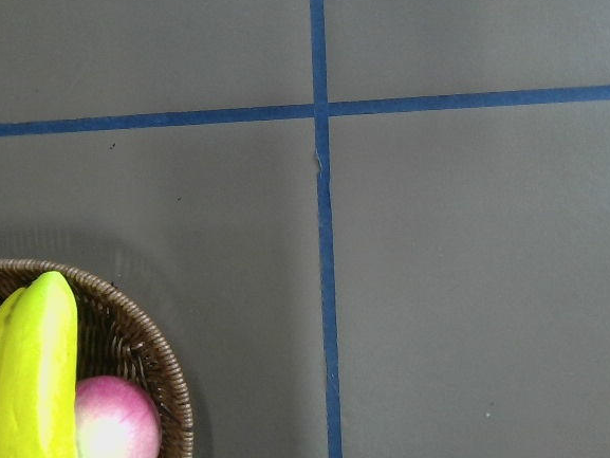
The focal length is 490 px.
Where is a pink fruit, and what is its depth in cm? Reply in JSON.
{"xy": [113, 425], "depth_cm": 30.6}
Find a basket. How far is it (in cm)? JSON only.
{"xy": [159, 361], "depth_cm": 34.3}
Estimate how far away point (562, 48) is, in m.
0.344
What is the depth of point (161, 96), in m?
0.368
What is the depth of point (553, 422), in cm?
35.2
